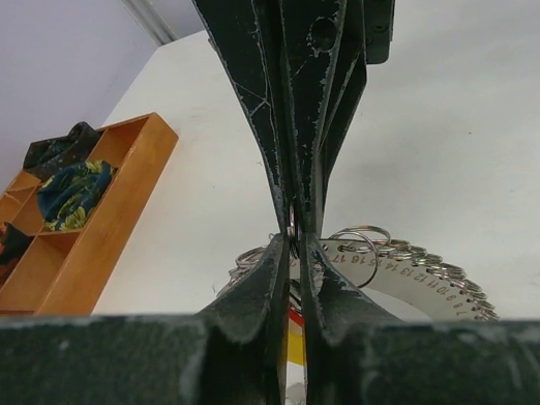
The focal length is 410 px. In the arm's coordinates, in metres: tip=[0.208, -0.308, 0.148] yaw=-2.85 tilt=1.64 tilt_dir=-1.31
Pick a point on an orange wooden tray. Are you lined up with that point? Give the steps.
Orange wooden tray: pixel (109, 221)
Spot straight below the gripper: (407, 360)
Error right in the image ≈ -0.271 m
Error up in the image ≈ 0.178 m
Image right, in the arm's axes = (cos(yaw), sin(yaw)) = (cos(-2.85), sin(-2.85)) = (-0.958, -0.287)
Image up, in the arm's axes = (-sin(yaw), cos(yaw)) = (0.287, -0.958)
Move = error right · image right + error up · image up = -0.271 · (-0.958, -0.287) + 0.178 · (0.287, -0.958) = (0.311, -0.093) m
Goal = tip + move = (0.208, -0.308) + (0.311, -0.093) = (0.519, -0.401) m
Length of the move = √(0.311² + (-0.093)²) = 0.325 m
Lined up (within 0.02 m)? 0.325 ≥ 0.02, so no
